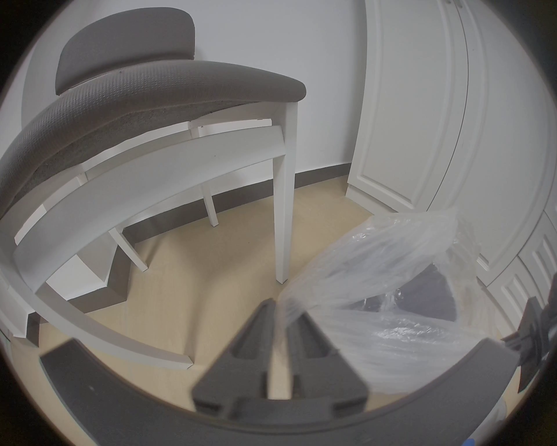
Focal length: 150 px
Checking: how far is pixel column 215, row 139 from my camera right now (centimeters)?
about 11.5 centimeters
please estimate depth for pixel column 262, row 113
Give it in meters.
about 0.172 meters
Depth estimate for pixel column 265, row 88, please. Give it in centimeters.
about 9.8 centimeters
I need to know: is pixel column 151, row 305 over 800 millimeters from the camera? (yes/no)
no
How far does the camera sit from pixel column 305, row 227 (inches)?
about 23.6 inches
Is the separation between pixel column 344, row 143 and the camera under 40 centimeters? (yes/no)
no
